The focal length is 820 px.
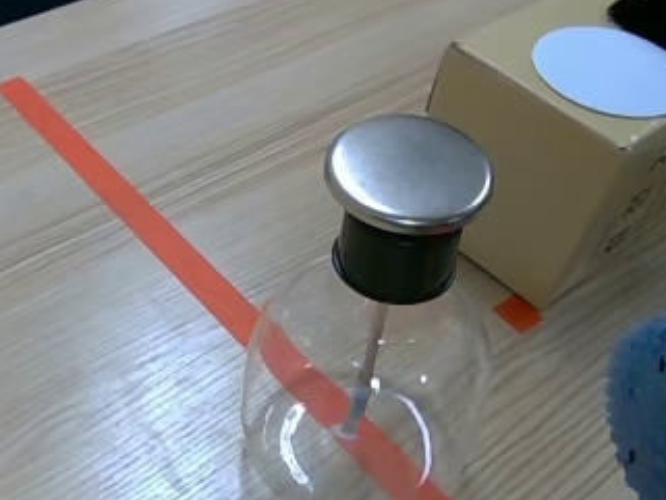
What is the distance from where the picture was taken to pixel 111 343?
369mm

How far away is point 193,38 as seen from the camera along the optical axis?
55.8cm

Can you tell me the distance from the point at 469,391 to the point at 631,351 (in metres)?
0.197

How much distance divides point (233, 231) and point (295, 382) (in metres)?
0.165

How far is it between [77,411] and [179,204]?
140mm

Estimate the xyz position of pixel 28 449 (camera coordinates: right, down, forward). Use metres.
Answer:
(-0.128, 0.084, 0.324)

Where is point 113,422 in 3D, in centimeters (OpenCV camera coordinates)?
(-9.5, 7.4, 33.9)

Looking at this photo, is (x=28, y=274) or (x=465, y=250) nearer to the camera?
(x=28, y=274)

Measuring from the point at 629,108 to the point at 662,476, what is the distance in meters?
0.297

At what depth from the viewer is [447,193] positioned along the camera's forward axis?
0.238 m

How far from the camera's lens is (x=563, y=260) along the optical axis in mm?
397

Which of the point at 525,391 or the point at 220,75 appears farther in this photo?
the point at 220,75

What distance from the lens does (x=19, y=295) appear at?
0.382 meters

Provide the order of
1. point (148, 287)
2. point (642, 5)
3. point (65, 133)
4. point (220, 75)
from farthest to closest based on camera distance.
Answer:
point (220, 75) > point (65, 133) > point (642, 5) > point (148, 287)

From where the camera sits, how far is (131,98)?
0.502 m

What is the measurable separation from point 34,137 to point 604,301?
32.5cm

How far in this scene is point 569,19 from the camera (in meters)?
0.413

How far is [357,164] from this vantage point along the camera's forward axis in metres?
0.245

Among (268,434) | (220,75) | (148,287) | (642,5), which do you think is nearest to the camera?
(268,434)

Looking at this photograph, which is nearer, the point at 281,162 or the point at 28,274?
the point at 28,274

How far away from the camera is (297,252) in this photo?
42.7cm

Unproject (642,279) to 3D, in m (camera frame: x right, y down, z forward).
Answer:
(0.158, 0.016, 0.444)

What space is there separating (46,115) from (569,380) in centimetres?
32.9
